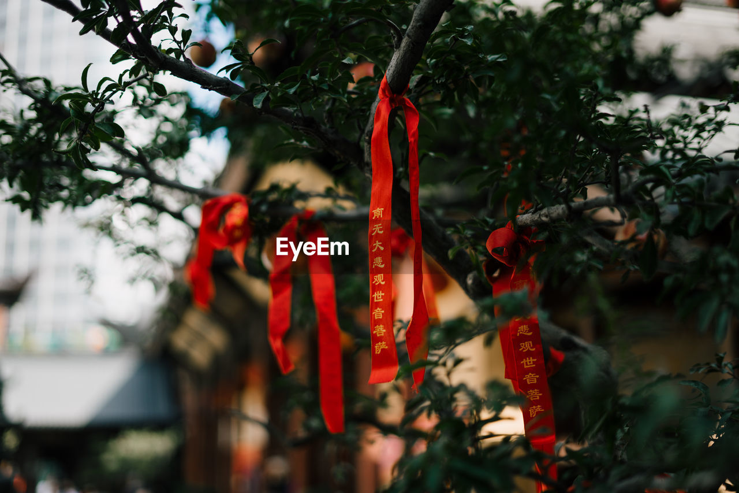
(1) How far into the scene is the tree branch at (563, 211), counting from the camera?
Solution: 0.96 m
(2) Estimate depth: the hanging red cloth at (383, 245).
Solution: 1.09 m
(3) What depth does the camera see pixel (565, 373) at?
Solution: 1.27 m
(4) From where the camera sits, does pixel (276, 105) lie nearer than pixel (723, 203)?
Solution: no
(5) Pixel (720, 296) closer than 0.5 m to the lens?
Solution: no
